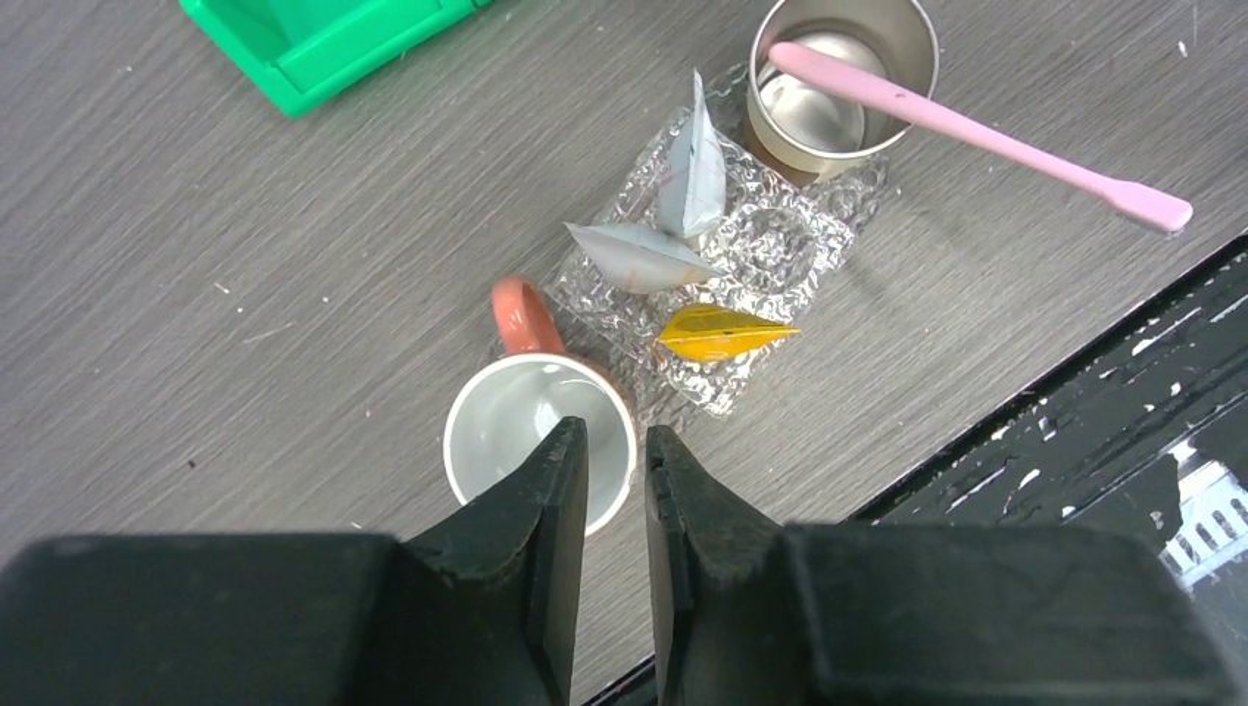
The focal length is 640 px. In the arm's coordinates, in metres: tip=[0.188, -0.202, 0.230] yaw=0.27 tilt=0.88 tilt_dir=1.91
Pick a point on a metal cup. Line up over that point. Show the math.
Metal cup: at (919, 44)
Where the gripper would land: (650, 388)
Gap right in the picture ≈ 0.118 m
Gap up in the picture ≈ 0.151 m
Picture right, in the arm's axes = (cos(yaw), sin(yaw)) = (cos(0.27), sin(0.27)) = (0.964, 0.267)
Picture up, in the arm's axes = (-sin(yaw), cos(yaw)) = (-0.267, 0.964)
Move = gap right × picture right + gap up × picture up = 0.118 × (0.964, 0.267) + 0.151 × (-0.267, 0.964) = (0.073, 0.177) m
Goal = tip + move = (0.188, -0.202) + (0.073, 0.177) = (0.261, -0.025) m
Distance to move = √(0.073² + 0.177²) = 0.191 m
Lined up before the move (within 0.02 m)? 0.191 ≥ 0.02, so no
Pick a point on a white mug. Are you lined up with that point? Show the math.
White mug: at (502, 427)
Where the gripper would land: (650, 388)
Gap right in the picture ≈ -0.070 m
Gap up in the picture ≈ -0.017 m
Picture right, in the arm's axes = (cos(yaw), sin(yaw)) = (cos(0.27), sin(0.27)) = (0.964, 0.267)
Picture up, in the arm's axes = (-sin(yaw), cos(yaw)) = (-0.267, 0.964)
Move = gap right × picture right + gap up × picture up = -0.070 × (0.964, 0.267) + (-0.017) × (-0.267, 0.964) = (-0.063, -0.035) m
Goal = tip + move = (0.188, -0.202) + (-0.063, -0.035) = (0.125, -0.237) m
Distance to move = √((-0.063)² + (-0.035)²) = 0.072 m
Lined up (within 0.02 m)? 0.072 ≥ 0.02, so no
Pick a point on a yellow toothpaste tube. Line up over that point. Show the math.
Yellow toothpaste tube: at (721, 331)
Where the gripper would land: (650, 388)
Gap right in the picture ≈ 0.030 m
Gap up in the picture ≈ 0.027 m
Picture right, in the arm's axes = (cos(yaw), sin(yaw)) = (cos(0.27), sin(0.27)) = (0.964, 0.267)
Picture up, in the arm's axes = (-sin(yaw), cos(yaw)) = (-0.267, 0.964)
Move = gap right × picture right + gap up × picture up = 0.030 × (0.964, 0.267) + 0.027 × (-0.267, 0.964) = (0.022, 0.034) m
Goal = tip + move = (0.188, -0.202) + (0.022, 0.034) = (0.210, -0.168) m
Distance to move = √(0.022² + 0.034²) = 0.040 m
Lined up before the move (within 0.02 m)? 0.040 ≥ 0.02, so no
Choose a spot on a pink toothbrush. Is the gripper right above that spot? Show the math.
Pink toothbrush: at (958, 131)
Where the gripper would land: (650, 388)
Gap right in the picture ≈ 0.123 m
Gap up in the picture ≈ 0.105 m
Picture right, in the arm's axes = (cos(yaw), sin(yaw)) = (cos(0.27), sin(0.27)) = (0.964, 0.267)
Picture up, in the arm's axes = (-sin(yaw), cos(yaw)) = (-0.267, 0.964)
Move = gap right × picture right + gap up × picture up = 0.123 × (0.964, 0.267) + 0.105 × (-0.267, 0.964) = (0.091, 0.134) m
Goal = tip + move = (0.188, -0.202) + (0.091, 0.134) = (0.279, -0.068) m
Distance to move = √(0.091² + 0.134²) = 0.162 m
Lined up (within 0.02 m)? 0.162 ≥ 0.02, so no
